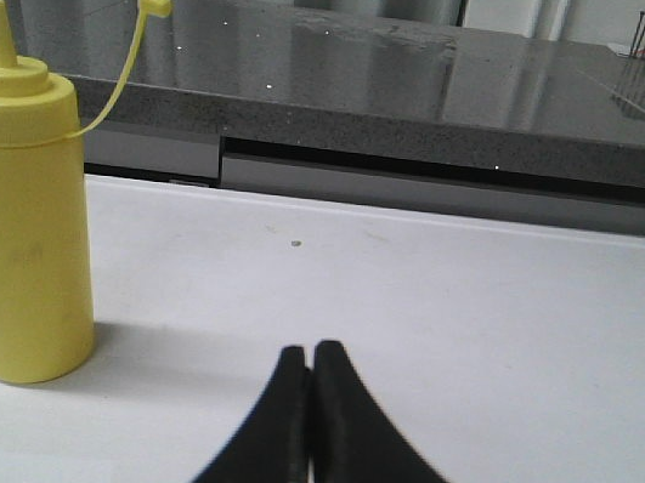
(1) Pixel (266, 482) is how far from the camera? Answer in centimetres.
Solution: ~7 cm
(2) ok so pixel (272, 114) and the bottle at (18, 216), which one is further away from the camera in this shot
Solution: pixel (272, 114)
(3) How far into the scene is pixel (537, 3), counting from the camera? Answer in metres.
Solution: ~1.07 m
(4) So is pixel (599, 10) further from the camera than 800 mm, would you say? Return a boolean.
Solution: true
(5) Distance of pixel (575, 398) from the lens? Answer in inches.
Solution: ~15 in
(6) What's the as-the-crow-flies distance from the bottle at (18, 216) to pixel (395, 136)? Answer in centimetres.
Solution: ~35 cm
